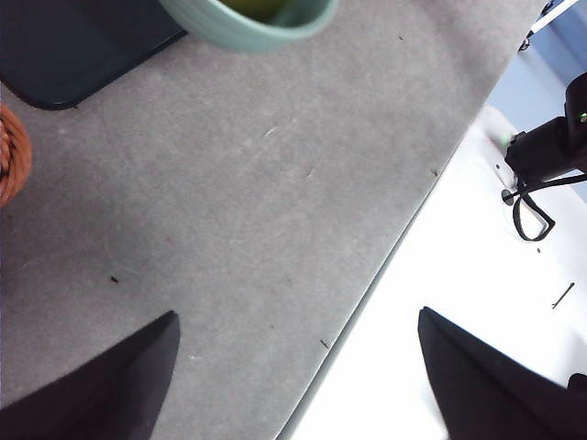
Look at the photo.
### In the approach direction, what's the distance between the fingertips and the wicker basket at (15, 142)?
4.2 inches

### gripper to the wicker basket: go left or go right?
left

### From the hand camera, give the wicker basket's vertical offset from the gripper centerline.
1.3 inches up

